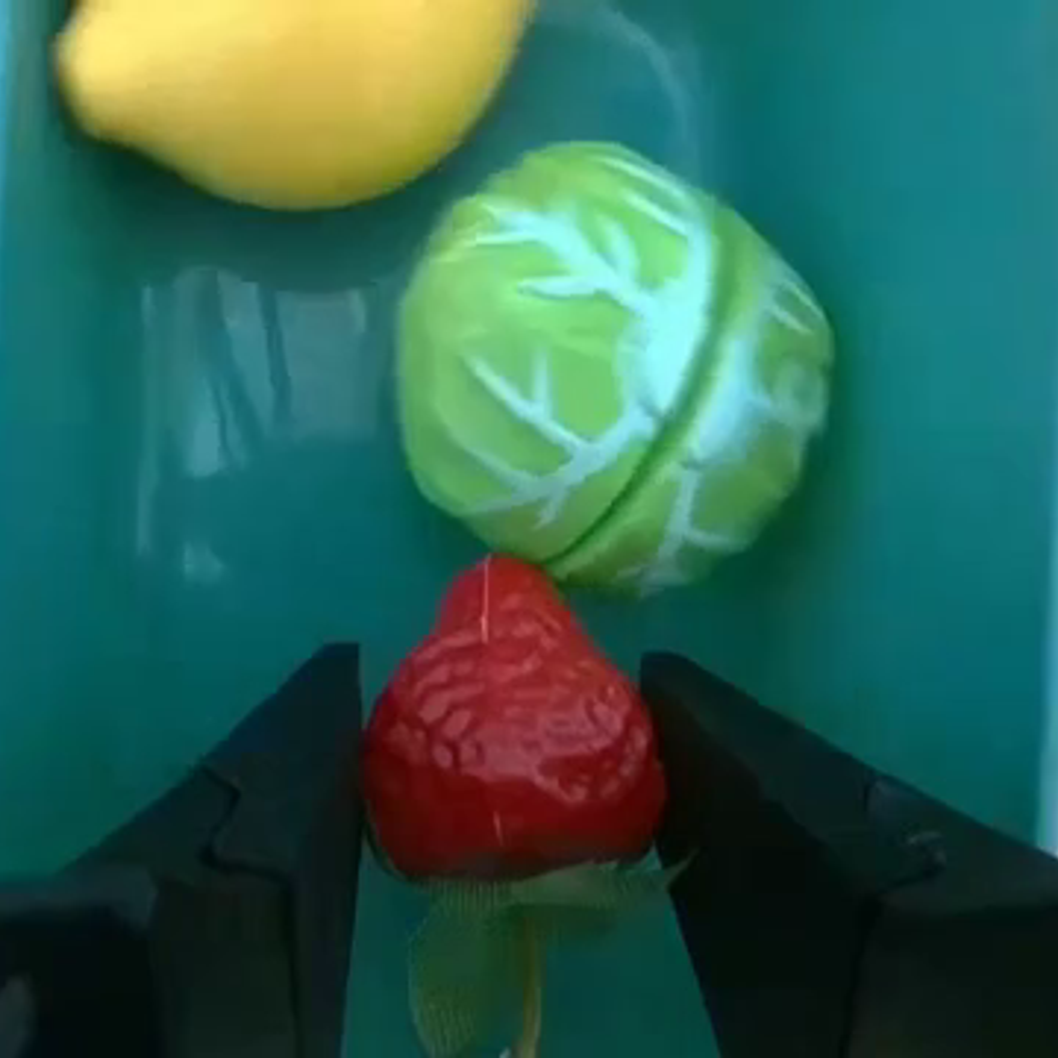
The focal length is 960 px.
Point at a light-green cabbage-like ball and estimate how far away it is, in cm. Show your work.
Position in the image: (615, 342)
Edge pixels: (418, 266), (794, 483)
Size in the image = √((794 − 418)² + (483 − 266)²) = 434 px
Actual size ≈ 5.3 cm
Distance from the camera = focal length × actual size / size in the image = 960 × 5.3 / 434 = 11.7 cm
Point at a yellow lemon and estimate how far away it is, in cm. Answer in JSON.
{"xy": [295, 101], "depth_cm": 10.7}
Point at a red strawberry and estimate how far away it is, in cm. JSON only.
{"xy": [509, 747], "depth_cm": 8.6}
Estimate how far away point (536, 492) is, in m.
0.109
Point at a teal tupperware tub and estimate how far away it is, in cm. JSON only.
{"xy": [204, 533], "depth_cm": 13.1}
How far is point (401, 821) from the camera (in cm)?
8.8
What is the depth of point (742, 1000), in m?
0.079
